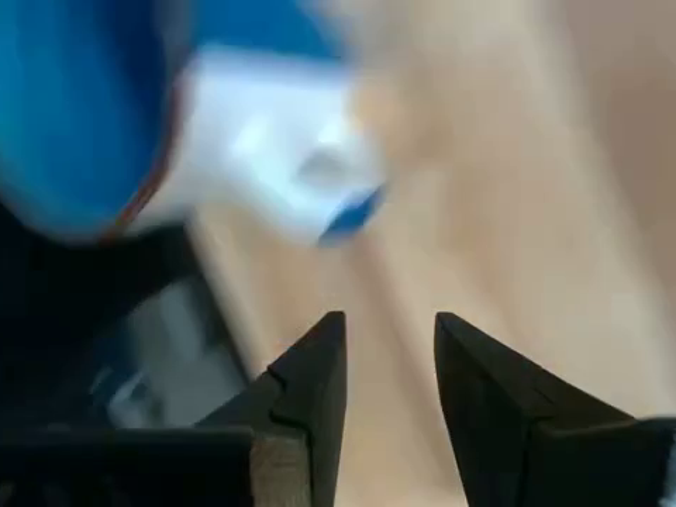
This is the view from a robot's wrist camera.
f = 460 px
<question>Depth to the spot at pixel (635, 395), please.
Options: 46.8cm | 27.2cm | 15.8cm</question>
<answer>15.8cm</answer>
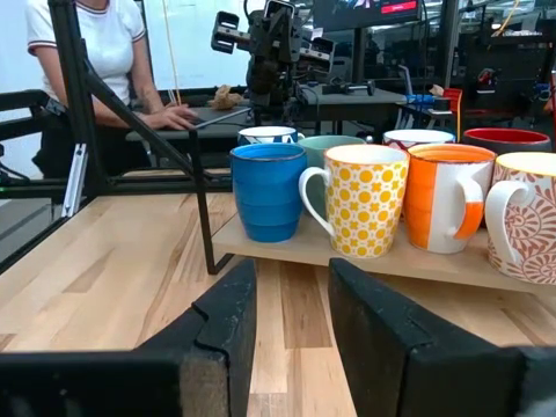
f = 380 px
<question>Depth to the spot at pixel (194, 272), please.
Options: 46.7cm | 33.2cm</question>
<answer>46.7cm</answer>
